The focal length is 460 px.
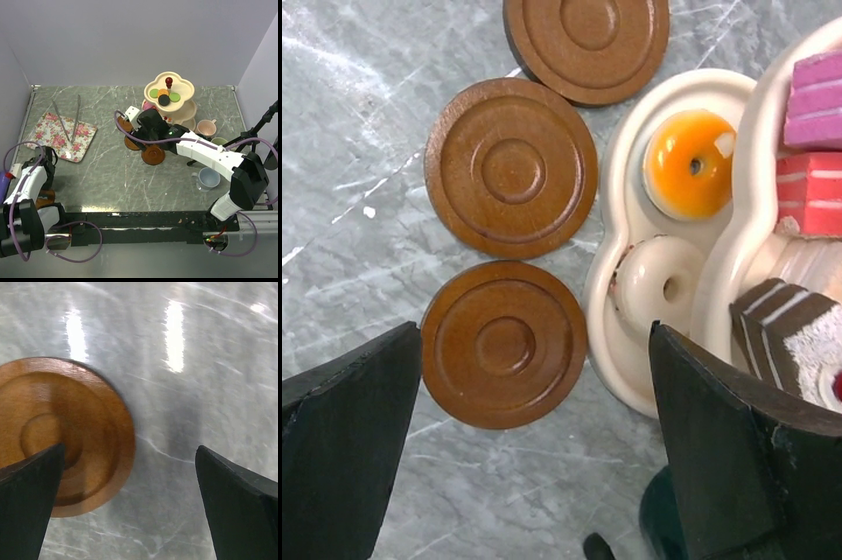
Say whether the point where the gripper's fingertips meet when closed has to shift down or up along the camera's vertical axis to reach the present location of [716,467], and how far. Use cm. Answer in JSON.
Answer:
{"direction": "down", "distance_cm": 1.9}

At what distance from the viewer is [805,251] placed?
0.635 ft

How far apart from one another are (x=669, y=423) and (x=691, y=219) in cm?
20.5

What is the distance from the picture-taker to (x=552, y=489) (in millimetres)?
325

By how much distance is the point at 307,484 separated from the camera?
0.264 feet

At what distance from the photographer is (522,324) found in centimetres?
29.7

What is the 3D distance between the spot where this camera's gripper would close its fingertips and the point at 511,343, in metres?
0.151

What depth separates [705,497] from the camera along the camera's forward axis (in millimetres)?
96

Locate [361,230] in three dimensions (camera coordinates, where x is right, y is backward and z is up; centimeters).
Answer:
(-11.8, -26.7, 2.9)

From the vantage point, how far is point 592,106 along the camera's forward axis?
301mm

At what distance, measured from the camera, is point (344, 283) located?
10.52 inches

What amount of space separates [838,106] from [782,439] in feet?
0.473

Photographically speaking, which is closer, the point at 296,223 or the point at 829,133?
the point at 829,133

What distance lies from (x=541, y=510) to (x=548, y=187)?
8.82 inches

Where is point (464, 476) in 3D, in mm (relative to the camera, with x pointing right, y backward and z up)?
(-65, -303, -130)

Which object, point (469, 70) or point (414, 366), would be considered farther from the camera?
point (469, 70)

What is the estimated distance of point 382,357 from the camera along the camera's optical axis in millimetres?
115

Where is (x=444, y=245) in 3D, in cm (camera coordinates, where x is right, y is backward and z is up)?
(-7.3, -28.3, 2.1)

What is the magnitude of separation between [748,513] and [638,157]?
0.259 metres

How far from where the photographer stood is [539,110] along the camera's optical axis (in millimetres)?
284

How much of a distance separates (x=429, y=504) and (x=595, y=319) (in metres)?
0.163

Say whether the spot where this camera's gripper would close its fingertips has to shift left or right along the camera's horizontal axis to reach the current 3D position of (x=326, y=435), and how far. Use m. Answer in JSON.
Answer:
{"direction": "left", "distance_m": 0.036}

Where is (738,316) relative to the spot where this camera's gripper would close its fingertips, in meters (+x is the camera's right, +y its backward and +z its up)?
(0.079, -0.035, 0.003)

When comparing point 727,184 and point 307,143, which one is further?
point 727,184

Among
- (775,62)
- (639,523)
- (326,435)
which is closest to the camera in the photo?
(326,435)

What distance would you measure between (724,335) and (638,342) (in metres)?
0.133

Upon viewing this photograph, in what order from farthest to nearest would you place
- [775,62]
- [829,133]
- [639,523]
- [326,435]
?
[639,523]
[775,62]
[829,133]
[326,435]
